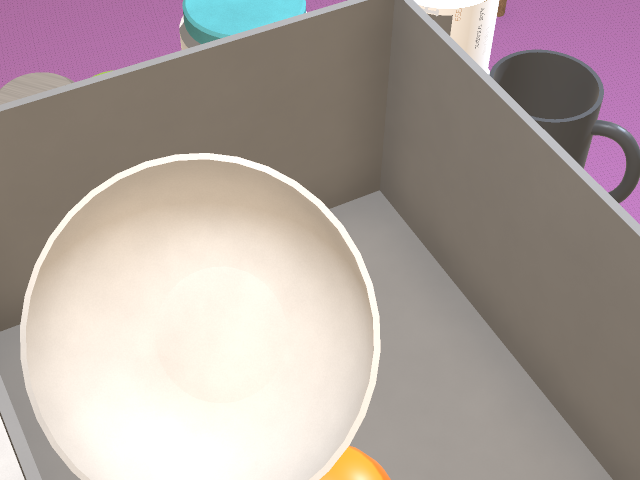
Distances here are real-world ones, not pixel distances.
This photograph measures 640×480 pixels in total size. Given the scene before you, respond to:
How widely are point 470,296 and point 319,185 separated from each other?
0.128 m

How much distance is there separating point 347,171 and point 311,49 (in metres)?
0.117

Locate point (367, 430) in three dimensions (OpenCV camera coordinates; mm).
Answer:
(28, 112, 617)

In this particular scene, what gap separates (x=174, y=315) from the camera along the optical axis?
0.530 m

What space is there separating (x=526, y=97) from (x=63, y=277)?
362 mm

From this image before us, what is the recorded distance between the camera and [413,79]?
64.8 centimetres

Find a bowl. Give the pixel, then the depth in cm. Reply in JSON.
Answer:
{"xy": [200, 327], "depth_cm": 52.8}

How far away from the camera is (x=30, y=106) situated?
55.9 centimetres

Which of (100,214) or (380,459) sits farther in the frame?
(380,459)

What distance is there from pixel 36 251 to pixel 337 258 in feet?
0.732

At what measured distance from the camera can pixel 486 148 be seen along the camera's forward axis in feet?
1.959

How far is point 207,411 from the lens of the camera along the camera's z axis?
0.525 meters

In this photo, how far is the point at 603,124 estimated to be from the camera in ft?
2.199

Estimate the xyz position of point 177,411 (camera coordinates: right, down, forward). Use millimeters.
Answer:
(-71, 86, 526)

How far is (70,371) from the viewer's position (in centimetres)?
51.6

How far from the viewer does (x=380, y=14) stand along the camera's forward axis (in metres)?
0.637

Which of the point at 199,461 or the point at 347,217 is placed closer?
the point at 199,461

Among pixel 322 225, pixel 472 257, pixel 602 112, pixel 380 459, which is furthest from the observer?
pixel 602 112
